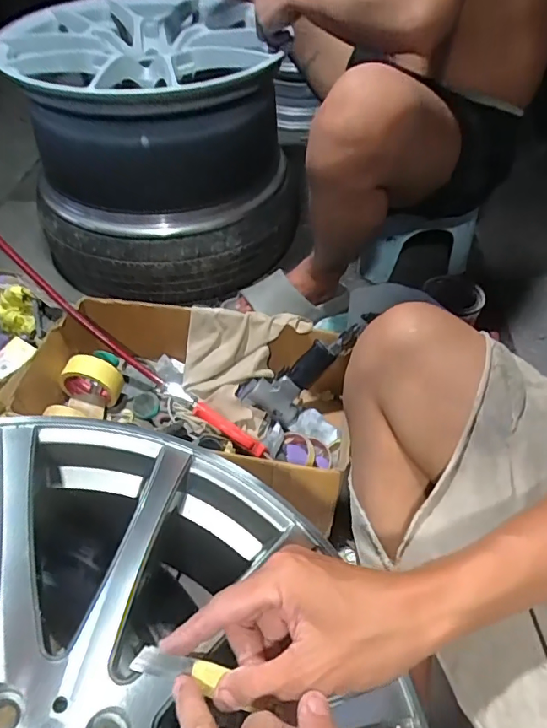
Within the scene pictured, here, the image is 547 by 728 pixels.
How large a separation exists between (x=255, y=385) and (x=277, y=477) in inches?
8.34

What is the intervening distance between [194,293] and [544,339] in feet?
2.317

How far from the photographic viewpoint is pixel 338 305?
99.4 centimetres

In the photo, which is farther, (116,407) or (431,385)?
(116,407)

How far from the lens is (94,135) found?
829 millimetres

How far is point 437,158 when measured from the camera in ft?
2.146

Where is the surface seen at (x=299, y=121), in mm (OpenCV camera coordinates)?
(84, -800, 1670)

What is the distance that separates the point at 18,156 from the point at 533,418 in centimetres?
154.4

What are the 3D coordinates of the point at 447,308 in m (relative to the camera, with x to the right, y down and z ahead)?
(0.290, -0.092, 0.832)

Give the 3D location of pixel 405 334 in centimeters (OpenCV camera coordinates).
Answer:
(11.0, -2.4, 41.4)

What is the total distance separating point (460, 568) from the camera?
275mm

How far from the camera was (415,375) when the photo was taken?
40.8 cm

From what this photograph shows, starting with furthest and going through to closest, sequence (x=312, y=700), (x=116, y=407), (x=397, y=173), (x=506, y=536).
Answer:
1. (x=116, y=407)
2. (x=397, y=173)
3. (x=506, y=536)
4. (x=312, y=700)

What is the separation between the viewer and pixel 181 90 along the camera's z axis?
761mm

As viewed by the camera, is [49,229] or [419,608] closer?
[419,608]

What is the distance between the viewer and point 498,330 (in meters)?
1.003

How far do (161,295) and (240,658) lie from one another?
79.0cm

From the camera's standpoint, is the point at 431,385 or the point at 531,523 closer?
the point at 531,523

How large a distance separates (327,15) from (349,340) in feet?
1.513

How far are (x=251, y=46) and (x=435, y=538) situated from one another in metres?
0.879

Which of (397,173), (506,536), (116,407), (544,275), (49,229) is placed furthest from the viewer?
(544,275)

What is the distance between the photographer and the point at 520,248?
4.069 ft

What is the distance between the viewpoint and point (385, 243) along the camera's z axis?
41.38 inches
